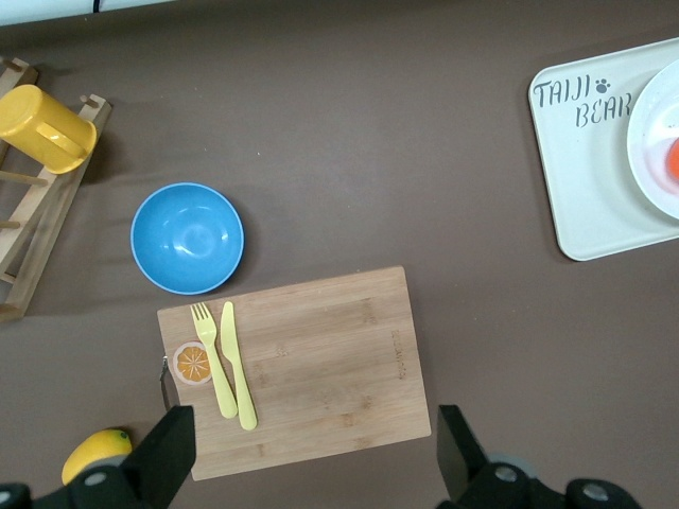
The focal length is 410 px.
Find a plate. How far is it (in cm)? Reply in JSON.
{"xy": [187, 239], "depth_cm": 53.2}
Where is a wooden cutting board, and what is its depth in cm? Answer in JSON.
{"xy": [329, 345], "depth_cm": 54.6}
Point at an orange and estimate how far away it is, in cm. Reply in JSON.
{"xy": [189, 363], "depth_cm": 53.6}
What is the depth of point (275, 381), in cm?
54.5
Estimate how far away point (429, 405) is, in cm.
57.1
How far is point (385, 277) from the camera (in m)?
0.55
